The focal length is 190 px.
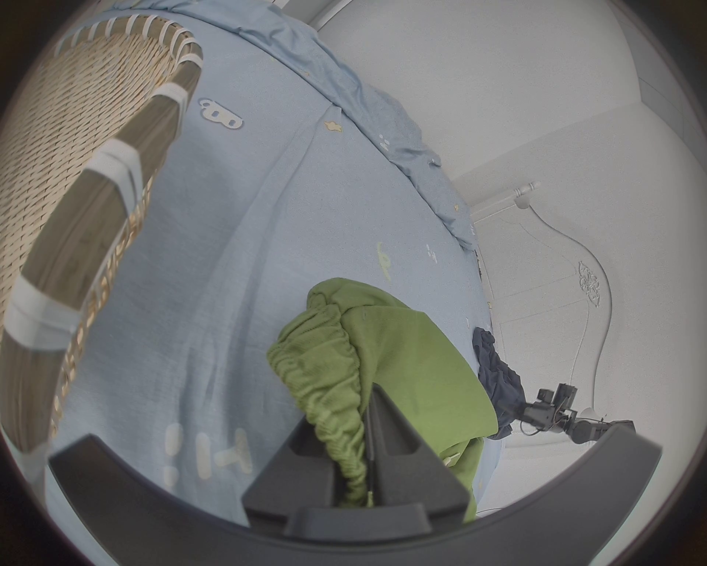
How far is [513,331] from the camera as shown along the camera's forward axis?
0.753 metres

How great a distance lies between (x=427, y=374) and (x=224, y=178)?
20.1 cm

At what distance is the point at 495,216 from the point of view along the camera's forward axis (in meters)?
1.003

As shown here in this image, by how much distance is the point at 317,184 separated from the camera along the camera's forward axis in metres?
0.183

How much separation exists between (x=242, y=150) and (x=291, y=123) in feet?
0.330

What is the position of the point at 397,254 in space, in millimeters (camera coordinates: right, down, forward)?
(60, -41, 261)

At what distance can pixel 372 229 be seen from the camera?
0.234m

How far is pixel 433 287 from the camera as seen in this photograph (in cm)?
33.3

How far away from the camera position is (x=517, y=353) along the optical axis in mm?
703

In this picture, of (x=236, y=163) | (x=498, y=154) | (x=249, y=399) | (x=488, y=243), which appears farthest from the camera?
(x=498, y=154)

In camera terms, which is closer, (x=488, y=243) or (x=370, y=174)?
(x=370, y=174)

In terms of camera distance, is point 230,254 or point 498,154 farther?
point 498,154

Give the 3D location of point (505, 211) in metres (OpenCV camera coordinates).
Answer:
(0.944, -0.453, 0.960)

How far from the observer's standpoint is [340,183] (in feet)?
0.703

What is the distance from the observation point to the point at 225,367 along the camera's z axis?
8.3cm

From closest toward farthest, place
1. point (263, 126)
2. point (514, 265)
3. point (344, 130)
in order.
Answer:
point (263, 126)
point (344, 130)
point (514, 265)

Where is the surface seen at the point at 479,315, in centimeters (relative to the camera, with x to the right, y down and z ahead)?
(47.1, 11.6, 63.2)

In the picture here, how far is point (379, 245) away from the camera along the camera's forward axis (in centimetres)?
23.2

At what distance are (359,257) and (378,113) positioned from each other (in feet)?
1.320

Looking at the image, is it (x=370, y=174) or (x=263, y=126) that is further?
(x=370, y=174)

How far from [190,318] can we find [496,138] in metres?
1.928

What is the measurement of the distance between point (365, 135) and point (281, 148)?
0.945 feet

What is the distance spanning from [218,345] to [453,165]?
1.859 m
